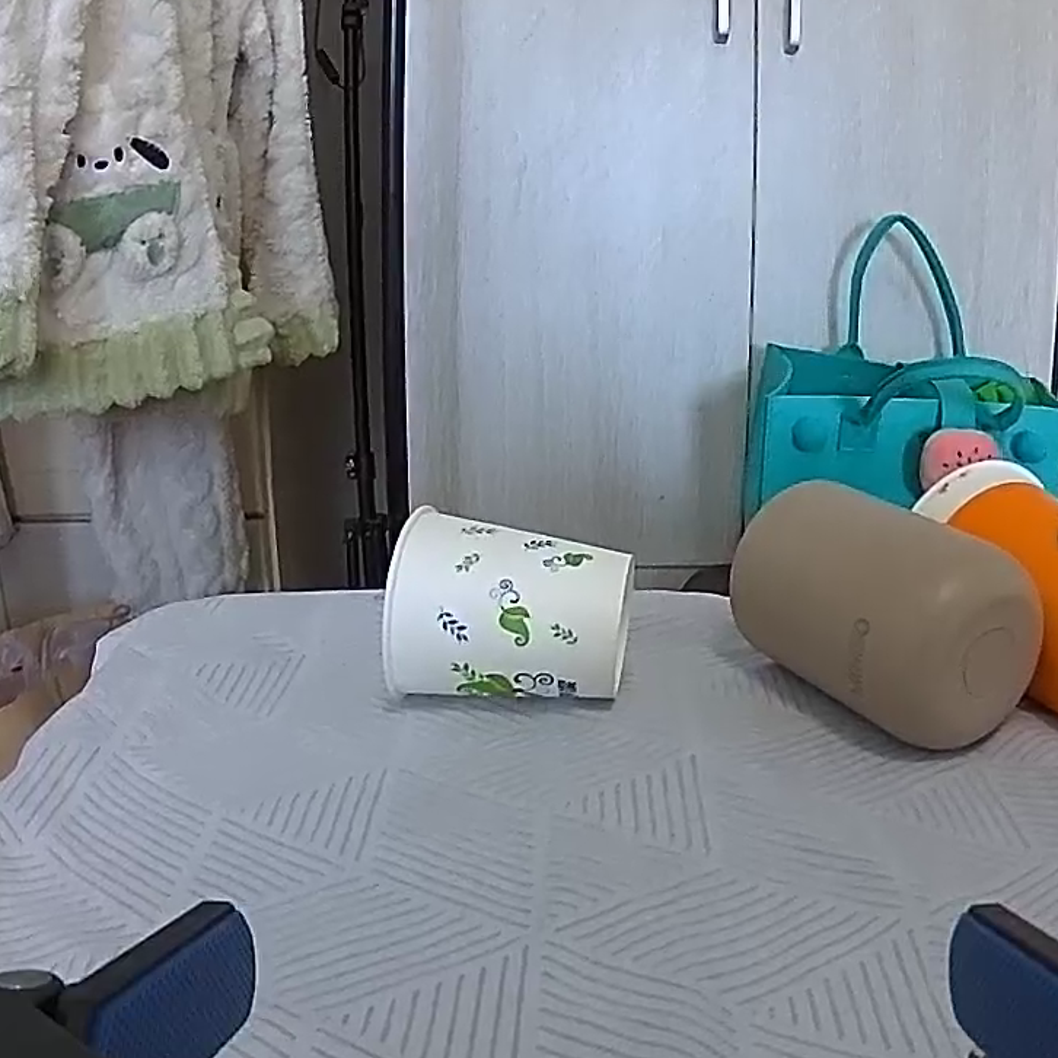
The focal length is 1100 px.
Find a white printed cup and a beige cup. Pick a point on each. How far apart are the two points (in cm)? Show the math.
White printed cup: pixel (491, 611), depth ≈ 36.3 cm
Beige cup: pixel (905, 618), depth ≈ 34.1 cm
Difference in the image plane ≈ 13.4 cm
Depth difference = 36.3 − 34.1 = 2.2 cm
Total distance = √(difference in the image plane² + depth difference²) = √(13.4² + 2.2²) = 13.6 cm
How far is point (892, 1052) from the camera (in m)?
0.23
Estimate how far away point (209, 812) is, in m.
0.32
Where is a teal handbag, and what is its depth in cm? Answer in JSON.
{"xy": [848, 420], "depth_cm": 87.8}
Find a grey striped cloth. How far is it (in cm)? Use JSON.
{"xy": [637, 953], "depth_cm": 26.4}
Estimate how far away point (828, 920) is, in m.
0.28
